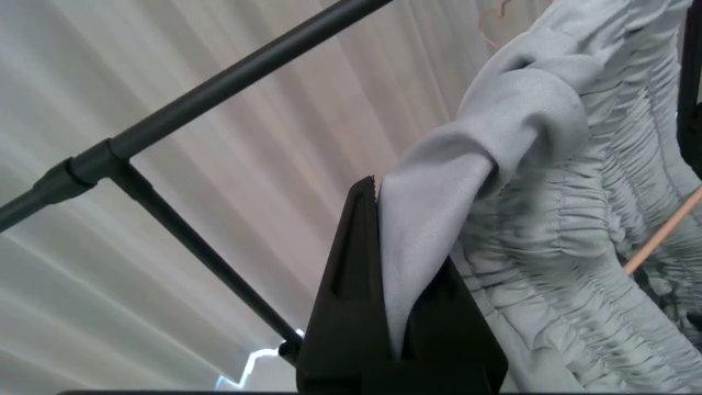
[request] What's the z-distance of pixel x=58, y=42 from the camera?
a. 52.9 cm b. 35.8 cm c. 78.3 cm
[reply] c. 78.3 cm
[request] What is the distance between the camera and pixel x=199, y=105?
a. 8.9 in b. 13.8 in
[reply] b. 13.8 in
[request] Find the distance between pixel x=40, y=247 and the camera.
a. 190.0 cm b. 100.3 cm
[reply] b. 100.3 cm
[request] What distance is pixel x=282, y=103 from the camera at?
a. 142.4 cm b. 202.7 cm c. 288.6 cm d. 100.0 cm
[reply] d. 100.0 cm
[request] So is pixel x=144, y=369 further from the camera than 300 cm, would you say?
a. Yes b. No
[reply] b. No
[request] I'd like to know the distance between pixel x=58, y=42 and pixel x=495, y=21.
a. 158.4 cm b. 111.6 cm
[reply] b. 111.6 cm
